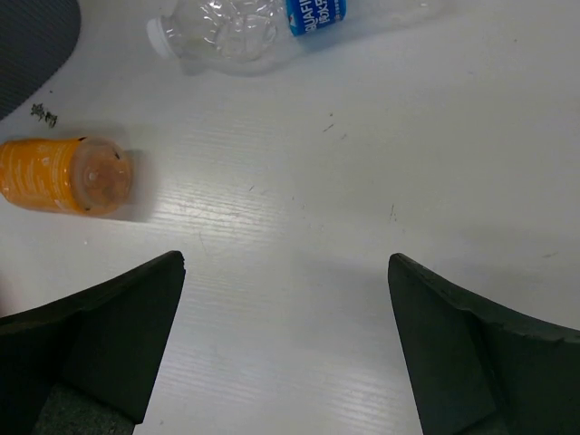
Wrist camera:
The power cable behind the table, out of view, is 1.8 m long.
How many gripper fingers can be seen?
Two gripper fingers can be seen.
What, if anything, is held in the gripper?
Nothing, it is empty
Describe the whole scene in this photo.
A pale, slightly marked surface is seen from above, with dark gripper fingers at the lower left and lower right. A clear bottle with a blue label lies along the top, and an orange bottle-like container lies at the left. Part of a dark grey rounded object shows in the upper left corner.
Tell me the distance between the camera and point column 112, row 144. Use mm.
Its depth is about 283 millimeters.
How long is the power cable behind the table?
1.8 m
what depth is point column 193, row 143 at
Use mm.
304 millimeters.
Tell me the distance from the viewpoint to point column 253, row 341. Use mm.
The camera is 288 millimeters from point column 253, row 341.
Which is closest to the camera between the orange bottle seen at column 59, row 174 and point column 471, row 418?
Point column 471, row 418 is nearer.
